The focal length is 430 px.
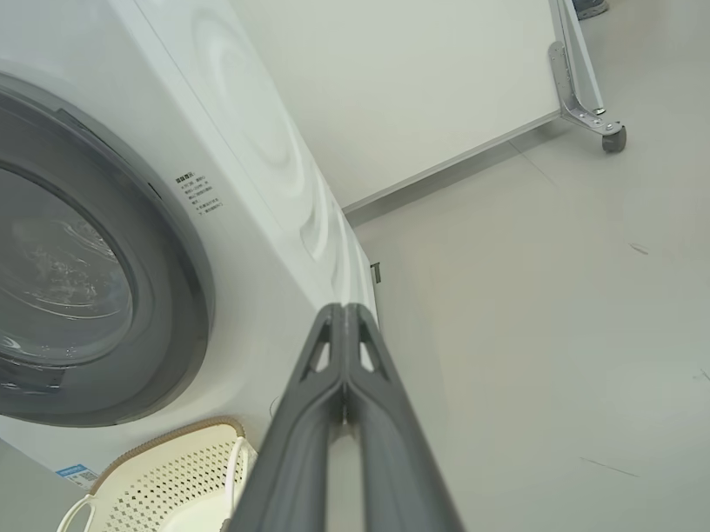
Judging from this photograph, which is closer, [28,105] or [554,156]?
[28,105]

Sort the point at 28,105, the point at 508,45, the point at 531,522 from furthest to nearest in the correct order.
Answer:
the point at 508,45 → the point at 531,522 → the point at 28,105

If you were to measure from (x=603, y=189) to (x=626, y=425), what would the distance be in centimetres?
48.6

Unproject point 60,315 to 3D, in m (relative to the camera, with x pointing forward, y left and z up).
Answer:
(0.526, 0.383, -0.064)

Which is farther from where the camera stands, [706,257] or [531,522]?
[706,257]

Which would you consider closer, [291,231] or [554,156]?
[291,231]

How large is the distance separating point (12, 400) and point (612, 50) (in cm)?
161.4

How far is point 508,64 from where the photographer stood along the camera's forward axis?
93.0cm

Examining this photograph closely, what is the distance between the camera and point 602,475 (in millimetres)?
462

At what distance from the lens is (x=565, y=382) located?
1.845 ft

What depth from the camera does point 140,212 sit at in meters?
0.38

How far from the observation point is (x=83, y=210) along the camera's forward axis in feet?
1.31

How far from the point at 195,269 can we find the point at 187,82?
0.18 m

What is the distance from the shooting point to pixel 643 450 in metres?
0.46

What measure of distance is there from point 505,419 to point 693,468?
0.631 ft

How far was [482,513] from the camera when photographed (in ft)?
1.58

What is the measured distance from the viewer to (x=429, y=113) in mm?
980

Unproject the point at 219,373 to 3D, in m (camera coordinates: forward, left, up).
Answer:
(0.544, 0.177, -0.140)

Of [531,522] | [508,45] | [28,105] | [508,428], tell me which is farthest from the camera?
[508,45]

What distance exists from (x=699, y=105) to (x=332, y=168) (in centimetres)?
76.9

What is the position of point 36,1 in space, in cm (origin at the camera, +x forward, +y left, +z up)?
(30.9, 24.6, 20.6)

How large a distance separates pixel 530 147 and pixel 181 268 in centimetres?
92.0

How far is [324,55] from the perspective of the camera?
0.89 meters
